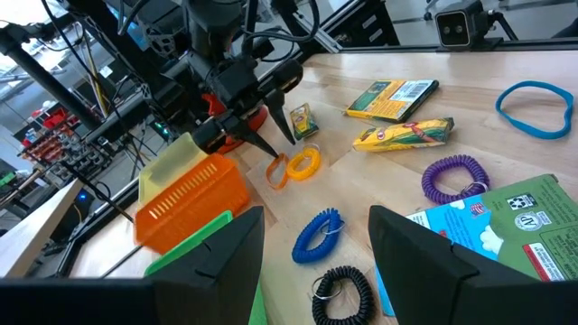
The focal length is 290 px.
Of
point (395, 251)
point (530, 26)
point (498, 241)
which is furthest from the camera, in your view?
point (530, 26)

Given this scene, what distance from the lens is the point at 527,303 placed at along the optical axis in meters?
0.044

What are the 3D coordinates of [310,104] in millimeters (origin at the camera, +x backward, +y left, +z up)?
(-527, -33, 110)

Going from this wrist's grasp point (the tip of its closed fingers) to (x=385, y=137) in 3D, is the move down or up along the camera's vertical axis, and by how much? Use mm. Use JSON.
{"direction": "up", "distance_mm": 47}

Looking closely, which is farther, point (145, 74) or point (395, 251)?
point (145, 74)

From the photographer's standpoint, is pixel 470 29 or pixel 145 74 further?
pixel 145 74

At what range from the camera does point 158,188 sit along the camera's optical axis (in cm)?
58.1

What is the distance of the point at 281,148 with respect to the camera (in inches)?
18.18

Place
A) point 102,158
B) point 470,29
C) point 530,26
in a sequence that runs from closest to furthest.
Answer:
point 470,29
point 530,26
point 102,158

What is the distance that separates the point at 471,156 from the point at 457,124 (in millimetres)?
51

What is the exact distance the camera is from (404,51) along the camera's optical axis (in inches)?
18.55

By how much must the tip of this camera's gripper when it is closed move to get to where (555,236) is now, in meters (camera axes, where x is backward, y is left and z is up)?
(-0.042, -0.128, -0.018)

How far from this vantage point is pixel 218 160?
435 millimetres

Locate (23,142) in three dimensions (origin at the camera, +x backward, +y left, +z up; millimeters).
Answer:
(-4445, 4123, 355)

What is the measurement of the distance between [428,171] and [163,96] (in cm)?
56.2

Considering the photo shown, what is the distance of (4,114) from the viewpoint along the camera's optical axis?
14.313ft

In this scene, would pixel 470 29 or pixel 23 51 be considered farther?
pixel 23 51

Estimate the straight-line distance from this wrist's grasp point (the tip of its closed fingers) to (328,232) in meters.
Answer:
0.169

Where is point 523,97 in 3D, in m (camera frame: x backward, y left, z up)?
(-0.265, -0.212, 0.062)

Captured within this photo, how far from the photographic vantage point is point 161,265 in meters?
0.304

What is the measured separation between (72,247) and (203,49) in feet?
1.869

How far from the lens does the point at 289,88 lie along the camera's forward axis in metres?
0.463

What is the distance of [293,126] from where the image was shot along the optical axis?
0.459m

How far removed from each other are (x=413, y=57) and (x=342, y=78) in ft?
0.418

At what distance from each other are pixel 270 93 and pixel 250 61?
54 mm

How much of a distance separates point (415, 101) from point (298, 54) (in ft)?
1.571

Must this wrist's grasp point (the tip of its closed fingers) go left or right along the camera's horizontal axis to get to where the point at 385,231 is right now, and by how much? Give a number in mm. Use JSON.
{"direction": "right", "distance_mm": 19}
